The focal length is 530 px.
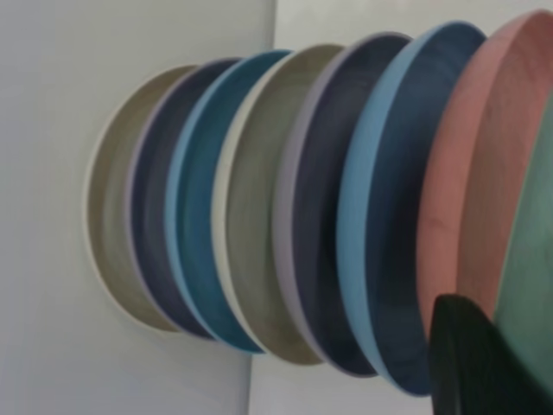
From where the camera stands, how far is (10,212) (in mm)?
266

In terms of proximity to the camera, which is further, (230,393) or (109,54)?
(230,393)

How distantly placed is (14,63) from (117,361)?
0.580ft

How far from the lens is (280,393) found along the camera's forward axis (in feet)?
1.416

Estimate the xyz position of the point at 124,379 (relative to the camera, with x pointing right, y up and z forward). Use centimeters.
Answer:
(-9.7, -10.2, 32.7)

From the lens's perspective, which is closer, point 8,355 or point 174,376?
point 8,355

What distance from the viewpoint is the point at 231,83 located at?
0.857 ft

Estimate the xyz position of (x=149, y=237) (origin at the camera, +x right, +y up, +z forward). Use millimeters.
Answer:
(-68, -12, 274)

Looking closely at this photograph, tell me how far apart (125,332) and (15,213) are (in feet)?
0.325

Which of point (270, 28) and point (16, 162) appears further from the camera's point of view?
point (270, 28)

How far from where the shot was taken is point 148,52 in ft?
1.054

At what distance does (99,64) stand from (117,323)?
0.496ft

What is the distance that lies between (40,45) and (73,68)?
0.019m

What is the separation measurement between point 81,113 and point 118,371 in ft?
0.505

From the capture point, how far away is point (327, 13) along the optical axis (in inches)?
16.21

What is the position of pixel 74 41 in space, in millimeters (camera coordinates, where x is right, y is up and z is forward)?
(-111, 92, 286)

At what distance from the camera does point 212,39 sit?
36.2 cm

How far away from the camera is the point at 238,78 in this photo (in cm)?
26.4

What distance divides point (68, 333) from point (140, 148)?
0.370 ft

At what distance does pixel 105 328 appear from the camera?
313mm

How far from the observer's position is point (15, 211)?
26.8 centimetres
